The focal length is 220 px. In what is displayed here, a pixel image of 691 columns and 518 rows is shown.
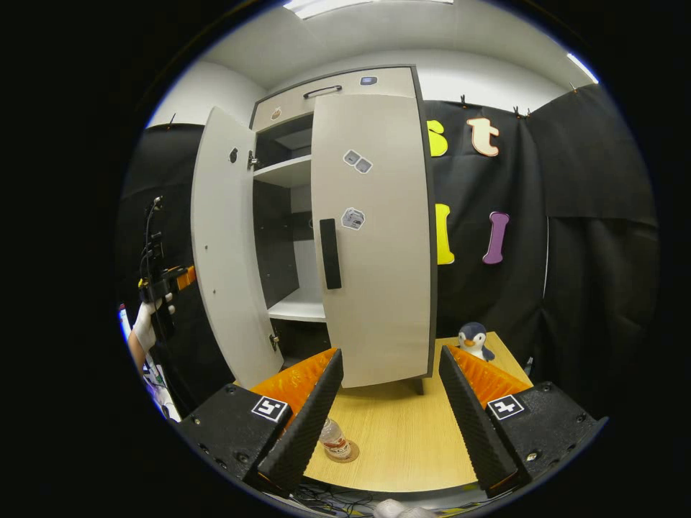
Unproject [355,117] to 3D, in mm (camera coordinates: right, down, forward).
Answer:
(-1, -386, 405)

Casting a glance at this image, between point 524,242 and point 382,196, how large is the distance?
3.023 feet

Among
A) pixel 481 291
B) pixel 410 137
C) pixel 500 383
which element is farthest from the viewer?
pixel 481 291

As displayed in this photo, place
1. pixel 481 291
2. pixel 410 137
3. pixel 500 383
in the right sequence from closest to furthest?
pixel 500 383, pixel 410 137, pixel 481 291

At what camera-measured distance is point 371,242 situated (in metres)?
0.45

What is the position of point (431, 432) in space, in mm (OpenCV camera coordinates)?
(199, 523, 354)

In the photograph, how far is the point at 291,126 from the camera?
1.838 feet

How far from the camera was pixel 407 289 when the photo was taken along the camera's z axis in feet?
1.53

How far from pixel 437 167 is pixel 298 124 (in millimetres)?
684

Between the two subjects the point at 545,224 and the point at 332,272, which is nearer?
the point at 332,272

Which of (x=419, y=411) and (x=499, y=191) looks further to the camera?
(x=499, y=191)

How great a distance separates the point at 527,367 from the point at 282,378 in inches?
67.95

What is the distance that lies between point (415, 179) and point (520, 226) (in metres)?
0.83

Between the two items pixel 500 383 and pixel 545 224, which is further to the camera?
pixel 545 224

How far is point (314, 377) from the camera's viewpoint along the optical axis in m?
0.11

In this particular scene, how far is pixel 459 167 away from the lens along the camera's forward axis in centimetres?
85.3

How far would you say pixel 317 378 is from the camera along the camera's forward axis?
106mm

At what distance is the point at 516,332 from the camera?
928mm

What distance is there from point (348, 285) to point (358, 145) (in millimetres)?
353

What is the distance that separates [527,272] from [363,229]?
3.350ft

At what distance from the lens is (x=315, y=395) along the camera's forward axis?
0.285 feet

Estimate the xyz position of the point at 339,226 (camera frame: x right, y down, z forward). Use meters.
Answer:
(-0.014, -0.075, 0.441)

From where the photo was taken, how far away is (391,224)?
446 mm
